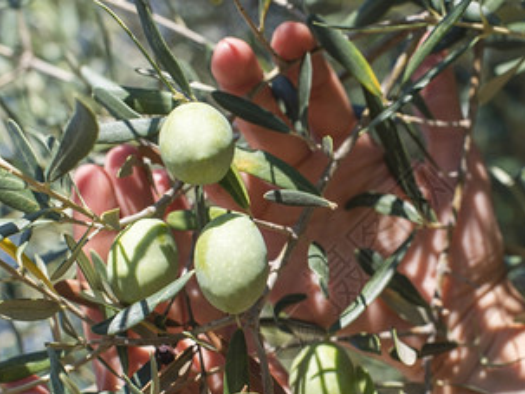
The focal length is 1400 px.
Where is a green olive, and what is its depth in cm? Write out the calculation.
Position in the image: (231, 262)
Edges: (229, 214), (234, 313)
Size in pixels = sqrt((234 - 229)^2 + (313 - 214)^2) = 99 px
True size ≈ 2.6 cm
Distance from the camera = focal length * true size / size in pixels = 1400 * 2.6 / 99 = 36.8 cm
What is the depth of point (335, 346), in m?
0.449
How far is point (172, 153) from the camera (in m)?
0.370
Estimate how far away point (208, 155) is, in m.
0.368
